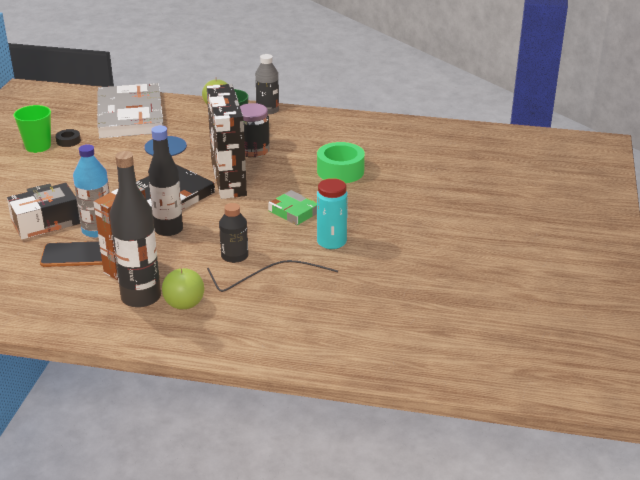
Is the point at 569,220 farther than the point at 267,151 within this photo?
No

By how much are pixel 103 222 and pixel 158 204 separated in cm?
17.5

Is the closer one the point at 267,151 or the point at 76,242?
the point at 76,242

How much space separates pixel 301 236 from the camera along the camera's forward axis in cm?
207.5

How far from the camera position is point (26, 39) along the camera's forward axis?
5363 millimetres

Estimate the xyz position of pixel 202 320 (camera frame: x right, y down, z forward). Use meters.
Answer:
(-0.215, 0.147, 1.841)

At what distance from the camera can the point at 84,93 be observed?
2.65 meters

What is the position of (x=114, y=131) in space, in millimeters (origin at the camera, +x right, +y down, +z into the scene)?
(-497, -262, 2435)

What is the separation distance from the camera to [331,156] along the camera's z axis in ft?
7.59

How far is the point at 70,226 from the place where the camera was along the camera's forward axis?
2.10 m

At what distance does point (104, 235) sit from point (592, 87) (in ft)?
10.03

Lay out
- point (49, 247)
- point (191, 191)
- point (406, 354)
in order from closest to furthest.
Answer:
point (406, 354) < point (49, 247) < point (191, 191)

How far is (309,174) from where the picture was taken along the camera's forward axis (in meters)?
2.29

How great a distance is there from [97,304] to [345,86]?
10.370ft

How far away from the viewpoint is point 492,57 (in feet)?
15.89

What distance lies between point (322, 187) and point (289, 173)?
1.095ft

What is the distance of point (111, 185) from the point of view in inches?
88.49
